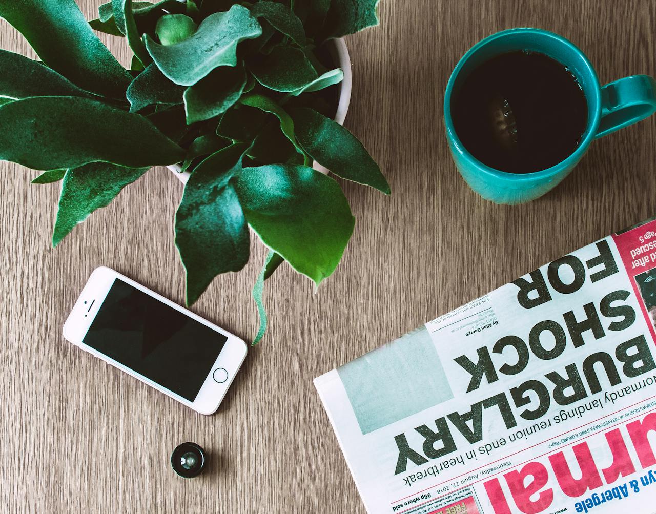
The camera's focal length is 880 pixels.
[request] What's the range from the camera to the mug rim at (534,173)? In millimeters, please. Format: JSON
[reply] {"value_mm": 508}
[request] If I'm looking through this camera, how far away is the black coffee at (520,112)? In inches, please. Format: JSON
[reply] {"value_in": 21.8}
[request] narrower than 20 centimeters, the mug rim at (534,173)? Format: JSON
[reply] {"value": true}
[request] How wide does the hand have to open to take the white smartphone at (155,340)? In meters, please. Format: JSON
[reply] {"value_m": 0.059}
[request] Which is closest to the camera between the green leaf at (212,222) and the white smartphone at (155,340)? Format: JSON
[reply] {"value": "green leaf"}
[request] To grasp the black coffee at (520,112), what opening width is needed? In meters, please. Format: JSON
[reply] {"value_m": 0.076}
